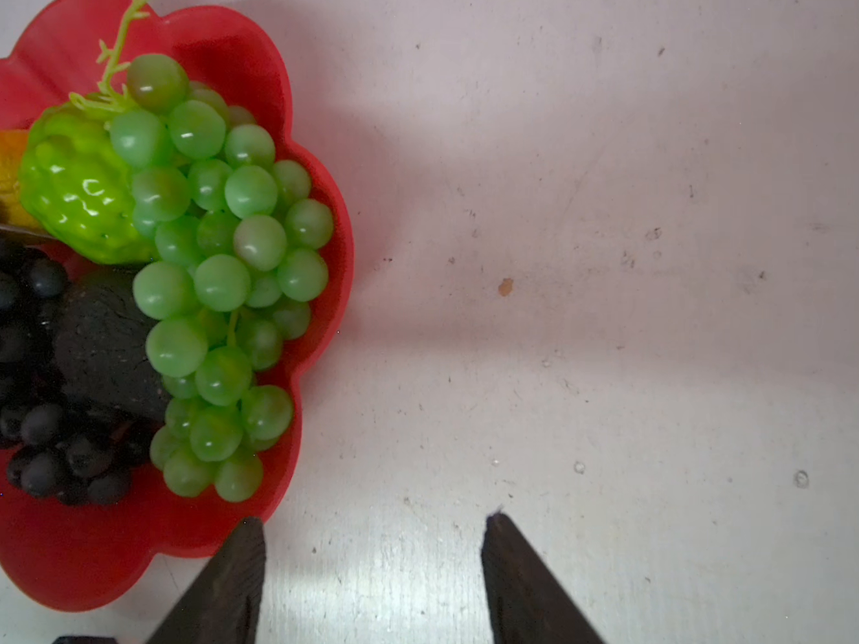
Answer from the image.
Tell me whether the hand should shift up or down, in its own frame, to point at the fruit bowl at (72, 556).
down
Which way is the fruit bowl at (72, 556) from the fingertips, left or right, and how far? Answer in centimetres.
12.9 cm to the left
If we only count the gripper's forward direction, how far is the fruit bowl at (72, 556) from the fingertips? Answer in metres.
0.060 m
